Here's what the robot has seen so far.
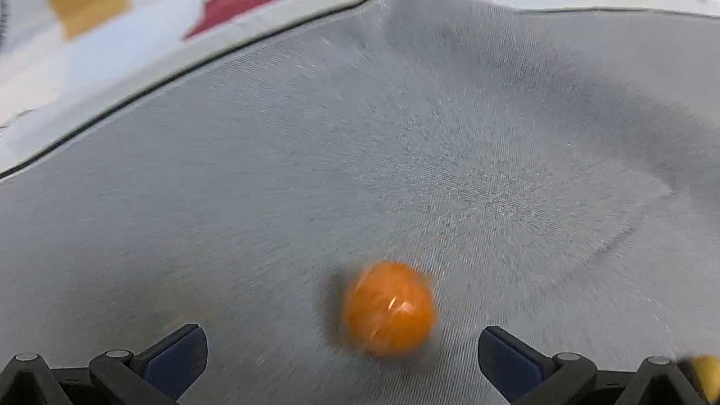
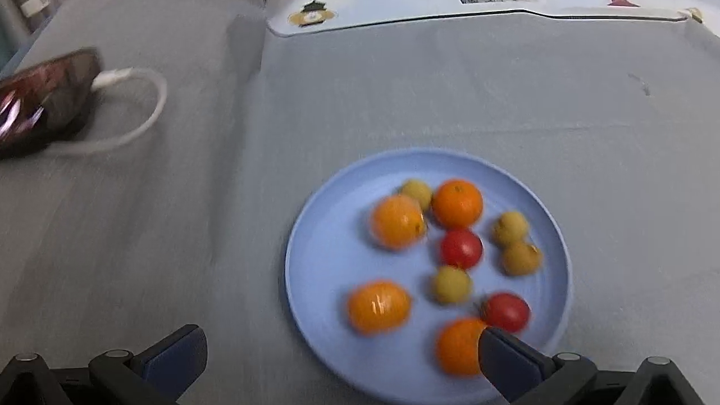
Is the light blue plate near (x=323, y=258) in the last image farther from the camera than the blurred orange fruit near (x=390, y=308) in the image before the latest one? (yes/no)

yes

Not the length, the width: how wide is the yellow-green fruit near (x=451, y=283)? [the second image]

2.9 centimetres

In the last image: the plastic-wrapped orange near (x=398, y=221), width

3.8 centimetres

